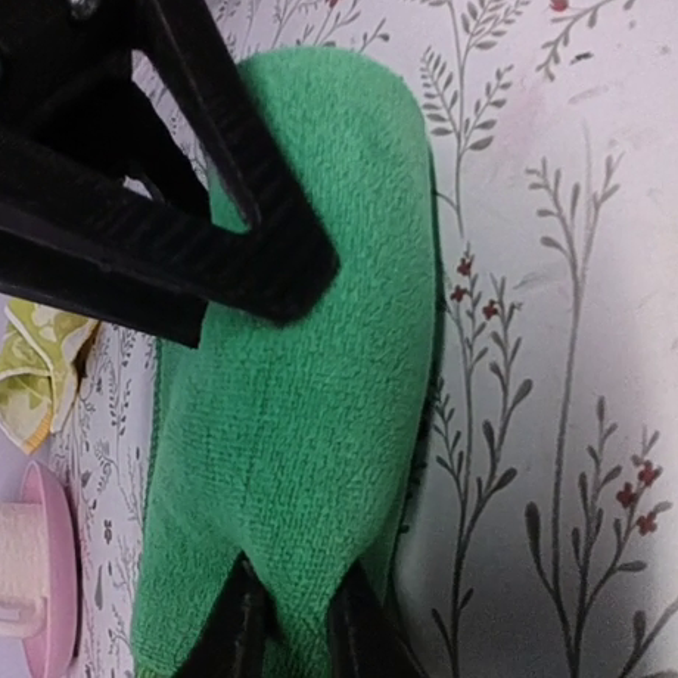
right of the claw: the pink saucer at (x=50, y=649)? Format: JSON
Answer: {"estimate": false}
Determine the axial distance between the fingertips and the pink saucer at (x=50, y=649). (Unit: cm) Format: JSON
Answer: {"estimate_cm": 7.8}
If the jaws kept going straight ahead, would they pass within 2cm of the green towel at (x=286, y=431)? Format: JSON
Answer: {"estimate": false}
